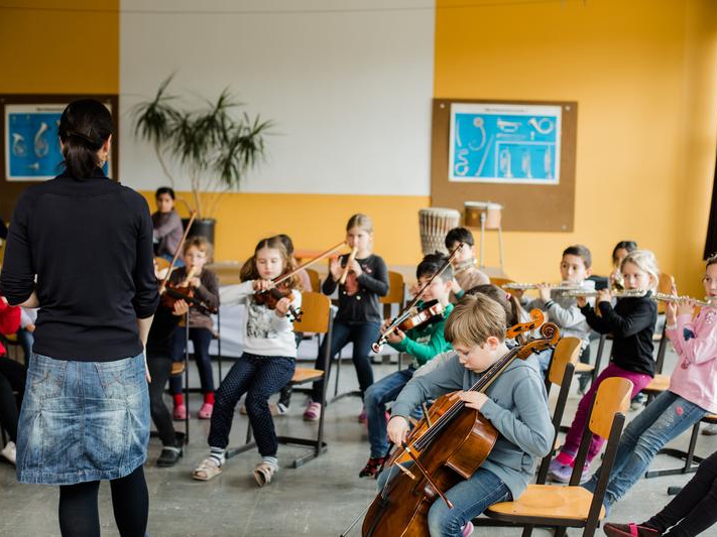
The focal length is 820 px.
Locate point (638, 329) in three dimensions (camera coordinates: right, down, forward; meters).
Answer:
(1.15, 0.25, 3.39)

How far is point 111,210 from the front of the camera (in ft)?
6.61

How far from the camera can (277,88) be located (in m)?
7.73

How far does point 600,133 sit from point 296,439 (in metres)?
5.00

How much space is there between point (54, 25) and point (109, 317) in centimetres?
658

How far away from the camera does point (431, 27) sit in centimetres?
765

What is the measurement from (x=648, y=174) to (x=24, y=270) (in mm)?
6735

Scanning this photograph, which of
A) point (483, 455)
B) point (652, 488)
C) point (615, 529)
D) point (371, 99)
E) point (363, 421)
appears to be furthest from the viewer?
point (371, 99)

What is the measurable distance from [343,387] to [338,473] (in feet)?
5.07

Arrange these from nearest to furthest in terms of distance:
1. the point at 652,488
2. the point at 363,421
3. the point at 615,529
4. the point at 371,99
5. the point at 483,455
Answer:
the point at 483,455 < the point at 615,529 < the point at 652,488 < the point at 363,421 < the point at 371,99

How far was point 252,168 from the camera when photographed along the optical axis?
7.76 meters

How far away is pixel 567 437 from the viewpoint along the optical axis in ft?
11.7

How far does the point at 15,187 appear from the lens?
7.86 meters

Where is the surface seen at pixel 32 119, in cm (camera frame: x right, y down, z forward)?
(-310, -142, 779)

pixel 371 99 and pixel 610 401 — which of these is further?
pixel 371 99

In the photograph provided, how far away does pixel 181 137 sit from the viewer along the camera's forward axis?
7.55 m

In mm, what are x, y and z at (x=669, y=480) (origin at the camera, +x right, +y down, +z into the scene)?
(1333, 909, 3544)

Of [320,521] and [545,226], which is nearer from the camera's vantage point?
[320,521]

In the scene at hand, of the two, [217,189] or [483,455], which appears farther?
[217,189]

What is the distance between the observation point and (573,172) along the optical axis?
768 cm

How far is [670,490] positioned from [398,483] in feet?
5.34

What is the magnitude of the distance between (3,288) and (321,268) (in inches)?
189

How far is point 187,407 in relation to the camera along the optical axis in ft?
12.4
